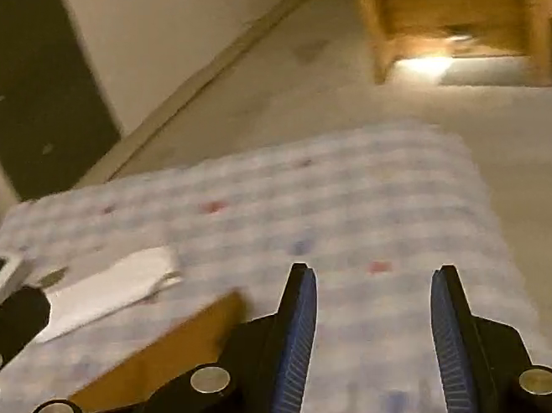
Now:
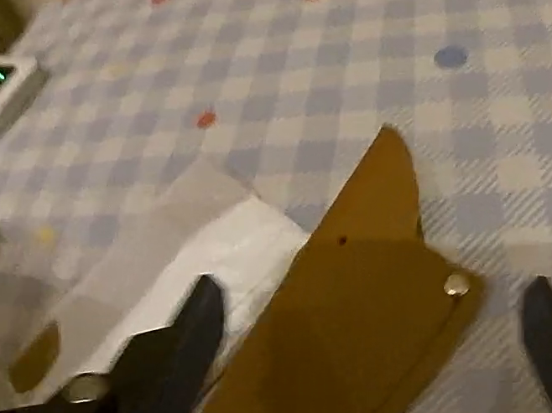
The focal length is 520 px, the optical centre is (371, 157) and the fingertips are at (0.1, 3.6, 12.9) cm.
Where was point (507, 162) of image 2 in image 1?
[336, 310]
